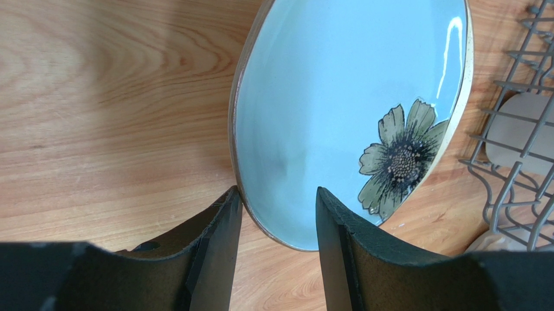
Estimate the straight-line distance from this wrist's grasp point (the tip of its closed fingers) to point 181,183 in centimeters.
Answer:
6.7

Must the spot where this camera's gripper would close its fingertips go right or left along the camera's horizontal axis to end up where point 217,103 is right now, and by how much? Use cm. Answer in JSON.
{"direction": "left", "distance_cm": 3.7}

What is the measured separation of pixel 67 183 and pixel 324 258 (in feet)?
0.45

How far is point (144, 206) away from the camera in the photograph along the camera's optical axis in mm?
171

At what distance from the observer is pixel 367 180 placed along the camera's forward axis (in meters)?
0.22

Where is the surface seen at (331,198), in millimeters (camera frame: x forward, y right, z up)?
(119, 21, -17)

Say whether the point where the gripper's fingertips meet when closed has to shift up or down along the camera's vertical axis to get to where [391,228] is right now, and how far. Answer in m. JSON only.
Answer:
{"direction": "down", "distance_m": 0.059}

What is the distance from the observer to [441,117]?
22.9cm

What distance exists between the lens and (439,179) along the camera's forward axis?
1.047ft

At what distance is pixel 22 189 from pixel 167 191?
2.69 inches

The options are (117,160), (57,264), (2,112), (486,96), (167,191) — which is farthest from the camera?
(486,96)

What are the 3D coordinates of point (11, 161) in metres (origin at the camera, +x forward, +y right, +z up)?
(0.132, -0.128, -0.001)

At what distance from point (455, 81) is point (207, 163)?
199mm

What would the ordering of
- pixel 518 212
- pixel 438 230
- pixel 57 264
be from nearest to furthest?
pixel 57 264 < pixel 438 230 < pixel 518 212

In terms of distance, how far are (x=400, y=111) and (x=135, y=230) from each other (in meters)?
0.20

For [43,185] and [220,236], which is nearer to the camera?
[220,236]

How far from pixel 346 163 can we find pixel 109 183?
0.15 metres

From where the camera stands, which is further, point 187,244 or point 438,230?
point 438,230

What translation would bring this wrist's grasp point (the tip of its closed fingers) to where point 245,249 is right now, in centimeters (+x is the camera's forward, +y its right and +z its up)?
(7.3, -2.8, -5.4)

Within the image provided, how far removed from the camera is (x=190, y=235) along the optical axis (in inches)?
3.19

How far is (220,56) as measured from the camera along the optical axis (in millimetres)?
158

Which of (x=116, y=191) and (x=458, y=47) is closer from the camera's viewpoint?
(x=116, y=191)

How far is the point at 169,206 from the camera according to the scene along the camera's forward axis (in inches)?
7.03

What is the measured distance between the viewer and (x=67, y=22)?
0.401 feet

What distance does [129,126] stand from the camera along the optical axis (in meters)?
0.15

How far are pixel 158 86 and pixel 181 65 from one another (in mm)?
17

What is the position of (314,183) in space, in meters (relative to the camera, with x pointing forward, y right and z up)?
(0.186, 0.022, -0.017)
